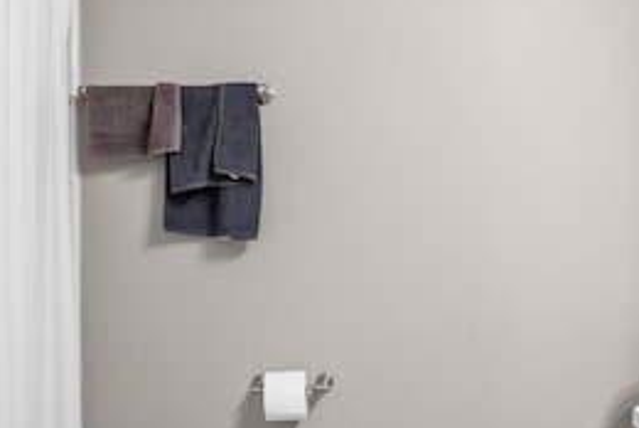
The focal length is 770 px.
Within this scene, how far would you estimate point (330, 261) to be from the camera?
2.07 m

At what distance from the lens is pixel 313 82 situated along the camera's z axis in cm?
208

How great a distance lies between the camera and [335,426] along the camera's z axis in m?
2.06

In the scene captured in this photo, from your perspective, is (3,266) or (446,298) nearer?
(3,266)

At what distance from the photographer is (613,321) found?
1.98 meters

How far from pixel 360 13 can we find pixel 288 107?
1.02ft

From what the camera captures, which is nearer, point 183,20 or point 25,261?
point 25,261

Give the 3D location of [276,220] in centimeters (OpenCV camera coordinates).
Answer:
(-10, 2, 208)

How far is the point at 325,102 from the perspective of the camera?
207cm

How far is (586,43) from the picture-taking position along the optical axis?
78.8 inches

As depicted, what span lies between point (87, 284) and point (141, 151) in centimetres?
38

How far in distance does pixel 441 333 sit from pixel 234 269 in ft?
1.89

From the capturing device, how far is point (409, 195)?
6.71 feet

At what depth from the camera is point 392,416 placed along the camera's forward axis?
205 centimetres

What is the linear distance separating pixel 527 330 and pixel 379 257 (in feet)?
1.45

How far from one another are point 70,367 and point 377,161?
923mm

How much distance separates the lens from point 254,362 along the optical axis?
6.83 feet

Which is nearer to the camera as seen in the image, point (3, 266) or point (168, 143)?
point (3, 266)

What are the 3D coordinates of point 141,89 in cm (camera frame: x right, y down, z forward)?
(-44, -32, 207)

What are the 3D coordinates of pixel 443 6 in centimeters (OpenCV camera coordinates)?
(34, -55, 204)

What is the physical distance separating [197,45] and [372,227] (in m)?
0.66
